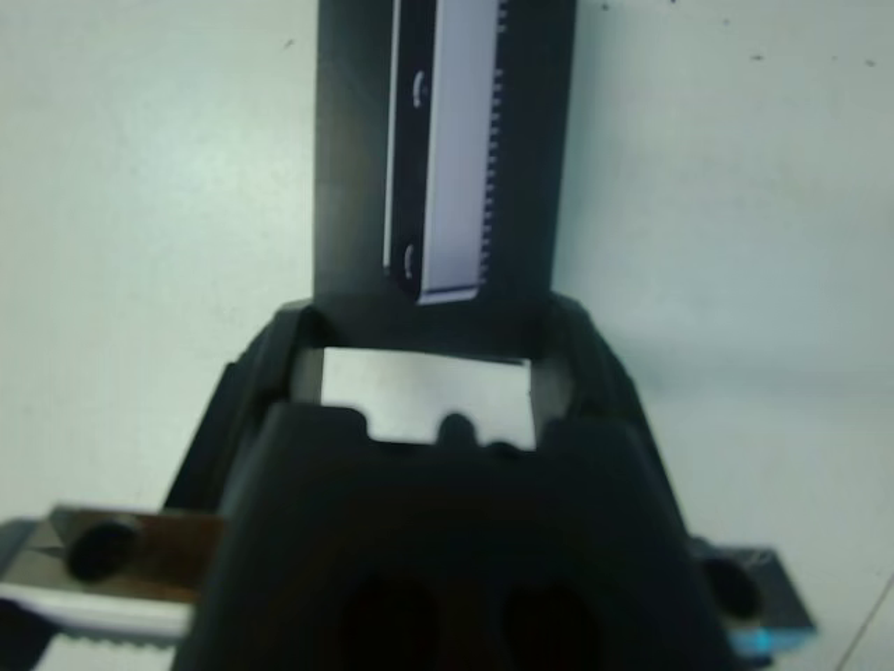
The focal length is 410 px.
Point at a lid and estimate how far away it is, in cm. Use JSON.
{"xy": [454, 155], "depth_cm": 9.4}
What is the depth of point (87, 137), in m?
0.144
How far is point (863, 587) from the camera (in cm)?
14.3
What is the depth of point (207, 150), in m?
0.141
